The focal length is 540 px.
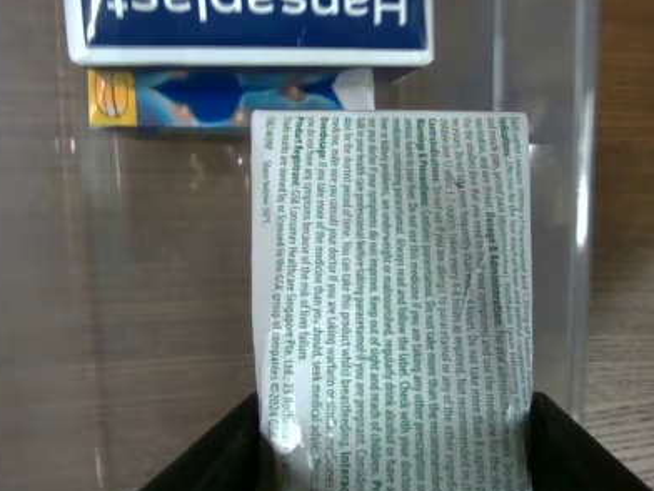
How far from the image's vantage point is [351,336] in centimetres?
8.4

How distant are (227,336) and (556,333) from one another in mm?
135

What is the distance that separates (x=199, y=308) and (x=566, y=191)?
0.498 feet

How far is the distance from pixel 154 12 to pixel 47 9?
8.7 centimetres

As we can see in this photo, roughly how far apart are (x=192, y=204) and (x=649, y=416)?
0.222 metres

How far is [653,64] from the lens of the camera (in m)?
0.214

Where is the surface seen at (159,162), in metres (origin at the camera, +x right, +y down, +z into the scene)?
(-0.056, -0.028, 0.191)

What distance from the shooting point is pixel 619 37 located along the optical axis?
0.691ft

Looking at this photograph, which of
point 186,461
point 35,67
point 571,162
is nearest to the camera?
point 186,461

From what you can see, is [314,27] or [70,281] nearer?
[314,27]

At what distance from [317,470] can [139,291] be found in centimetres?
13.2

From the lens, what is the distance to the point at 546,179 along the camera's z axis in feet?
0.700

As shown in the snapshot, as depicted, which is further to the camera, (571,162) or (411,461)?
(571,162)

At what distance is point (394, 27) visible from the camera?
121mm

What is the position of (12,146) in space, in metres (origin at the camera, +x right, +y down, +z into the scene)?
(-0.098, -0.032, 0.185)

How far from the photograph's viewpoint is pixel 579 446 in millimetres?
68

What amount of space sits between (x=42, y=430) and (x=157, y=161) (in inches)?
3.86

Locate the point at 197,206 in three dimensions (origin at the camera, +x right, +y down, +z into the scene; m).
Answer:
(-0.044, -0.014, 0.195)

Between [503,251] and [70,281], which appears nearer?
[503,251]

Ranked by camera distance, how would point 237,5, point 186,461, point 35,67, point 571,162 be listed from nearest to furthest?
1. point 186,461
2. point 237,5
3. point 35,67
4. point 571,162

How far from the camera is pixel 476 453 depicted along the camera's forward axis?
0.262ft

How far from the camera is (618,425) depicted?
0.767ft

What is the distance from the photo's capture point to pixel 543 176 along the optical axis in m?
0.213
